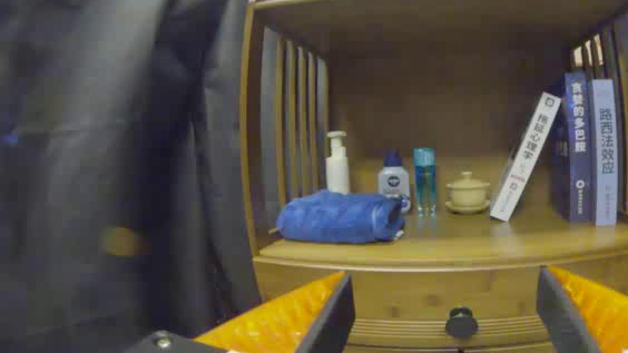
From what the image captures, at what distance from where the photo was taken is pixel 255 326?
0.11m

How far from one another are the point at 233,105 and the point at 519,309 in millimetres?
792

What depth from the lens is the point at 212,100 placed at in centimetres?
90.1

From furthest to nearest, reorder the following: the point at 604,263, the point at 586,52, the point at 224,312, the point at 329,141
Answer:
the point at 224,312
the point at 329,141
the point at 586,52
the point at 604,263

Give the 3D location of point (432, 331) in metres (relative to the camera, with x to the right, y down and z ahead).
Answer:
(0.130, 0.228, 0.406)

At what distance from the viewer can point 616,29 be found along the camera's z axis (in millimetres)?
364

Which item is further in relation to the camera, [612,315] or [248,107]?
[248,107]

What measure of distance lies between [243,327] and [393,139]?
2.247 ft

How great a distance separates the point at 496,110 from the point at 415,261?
0.44 meters

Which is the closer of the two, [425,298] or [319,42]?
[425,298]

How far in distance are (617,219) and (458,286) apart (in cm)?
29.1

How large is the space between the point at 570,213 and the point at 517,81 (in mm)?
354

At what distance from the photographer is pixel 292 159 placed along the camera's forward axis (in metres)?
0.62

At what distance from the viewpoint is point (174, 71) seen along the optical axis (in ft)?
2.64

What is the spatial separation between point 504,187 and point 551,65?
0.35 meters

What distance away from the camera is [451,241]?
478 mm

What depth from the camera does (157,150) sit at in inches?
30.92

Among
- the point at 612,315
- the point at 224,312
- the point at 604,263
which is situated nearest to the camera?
the point at 612,315

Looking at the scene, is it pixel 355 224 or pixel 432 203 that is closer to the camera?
pixel 355 224

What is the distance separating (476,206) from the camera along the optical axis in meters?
0.61

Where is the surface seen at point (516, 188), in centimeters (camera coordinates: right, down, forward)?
(32.2, 2.9, 52.4)

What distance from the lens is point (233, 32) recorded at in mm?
891

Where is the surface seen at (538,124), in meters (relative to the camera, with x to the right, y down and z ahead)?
(0.353, -0.093, 0.495)
